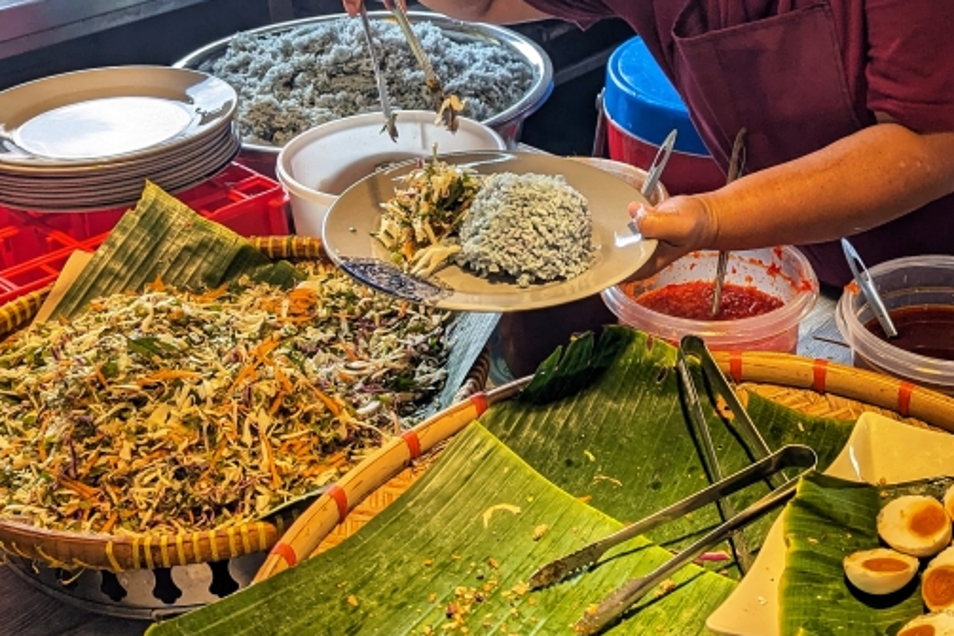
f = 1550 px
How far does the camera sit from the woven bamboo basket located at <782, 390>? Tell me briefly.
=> It's roughly 109.1 centimeters from the lens.
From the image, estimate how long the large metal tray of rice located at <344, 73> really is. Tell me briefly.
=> It's 39.8 centimeters long.
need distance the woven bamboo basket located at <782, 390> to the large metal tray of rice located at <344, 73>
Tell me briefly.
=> Roughly 76.0 centimeters.
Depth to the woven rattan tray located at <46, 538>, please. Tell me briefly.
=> Depth: 92.6 centimeters.
